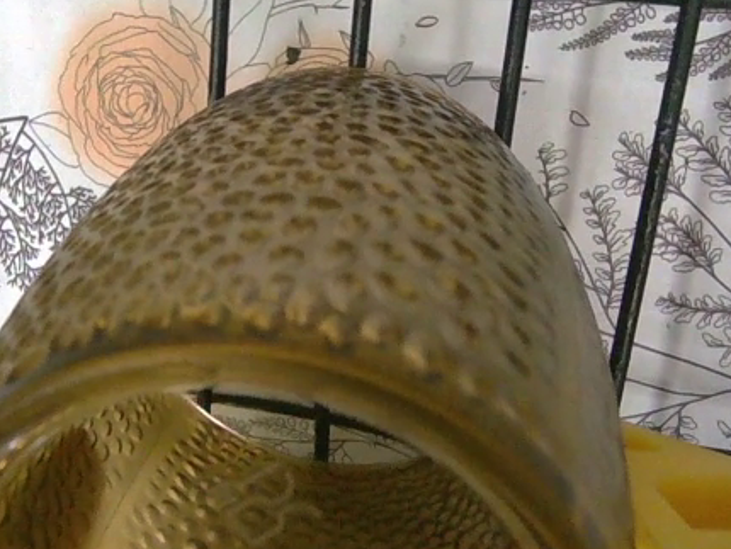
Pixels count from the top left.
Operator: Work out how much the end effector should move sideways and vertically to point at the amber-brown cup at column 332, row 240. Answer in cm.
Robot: right by 0.1cm, then up by 4.4cm
